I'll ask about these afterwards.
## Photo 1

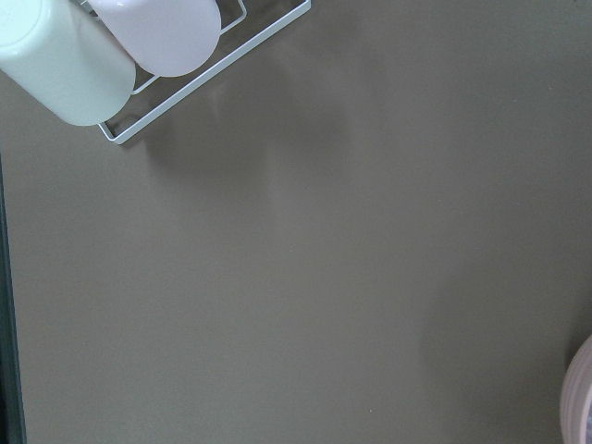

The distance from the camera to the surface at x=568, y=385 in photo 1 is 33 centimeters.
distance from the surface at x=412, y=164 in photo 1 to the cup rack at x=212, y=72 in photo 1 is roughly 20 centimeters
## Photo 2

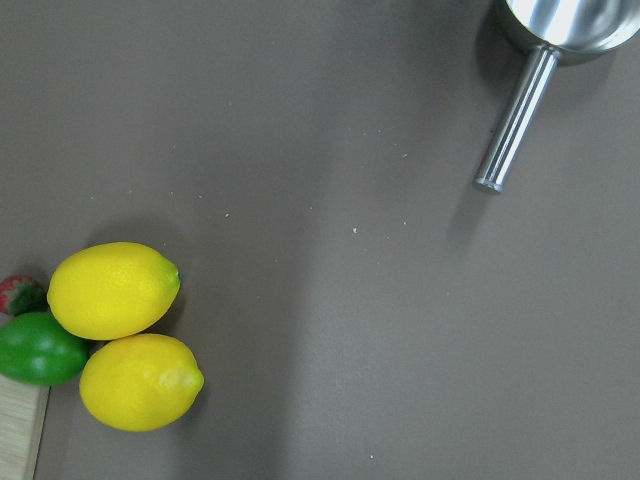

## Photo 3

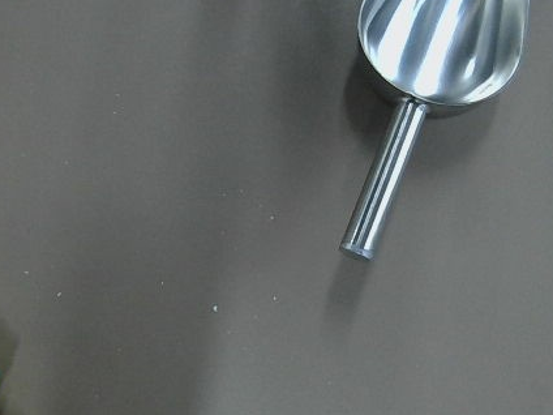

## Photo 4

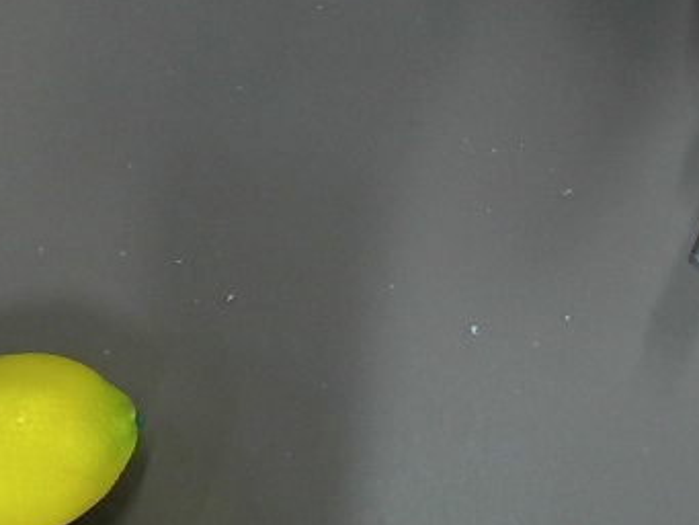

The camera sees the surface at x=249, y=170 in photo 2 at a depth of 35 centimeters.
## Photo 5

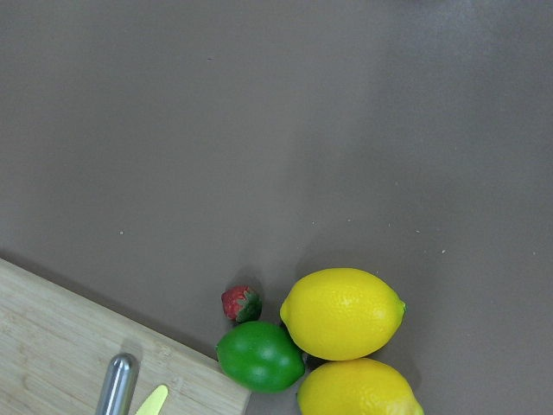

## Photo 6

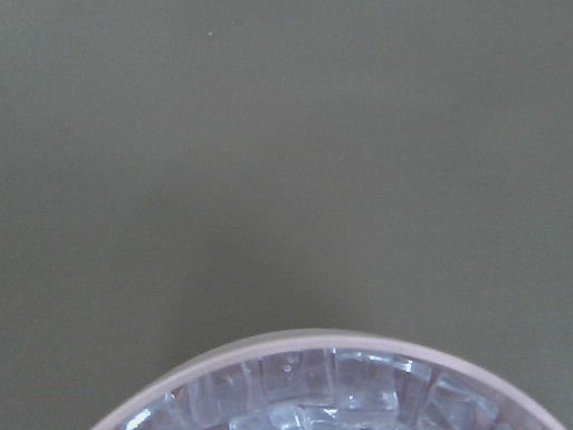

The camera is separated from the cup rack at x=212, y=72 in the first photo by 40 centimeters.
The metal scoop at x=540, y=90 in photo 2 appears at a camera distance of 28 centimeters.
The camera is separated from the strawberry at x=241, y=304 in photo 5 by 33 centimeters.
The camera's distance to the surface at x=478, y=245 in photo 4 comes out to 37 centimeters.
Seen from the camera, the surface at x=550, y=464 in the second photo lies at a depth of 34 centimeters.
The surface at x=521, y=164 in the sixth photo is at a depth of 25 centimeters.
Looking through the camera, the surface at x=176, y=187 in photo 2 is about 35 centimeters away.
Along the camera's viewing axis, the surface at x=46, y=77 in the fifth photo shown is 43 centimeters out.
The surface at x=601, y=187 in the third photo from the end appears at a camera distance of 36 centimeters.
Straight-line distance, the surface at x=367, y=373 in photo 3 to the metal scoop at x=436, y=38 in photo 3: 21 centimeters.
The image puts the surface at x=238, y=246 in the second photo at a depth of 35 centimeters.
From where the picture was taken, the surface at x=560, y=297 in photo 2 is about 34 centimeters away.
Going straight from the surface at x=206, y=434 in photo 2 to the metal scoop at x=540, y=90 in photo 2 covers 34 centimeters.
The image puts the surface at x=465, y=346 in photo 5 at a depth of 31 centimeters.
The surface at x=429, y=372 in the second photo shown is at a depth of 35 centimeters.
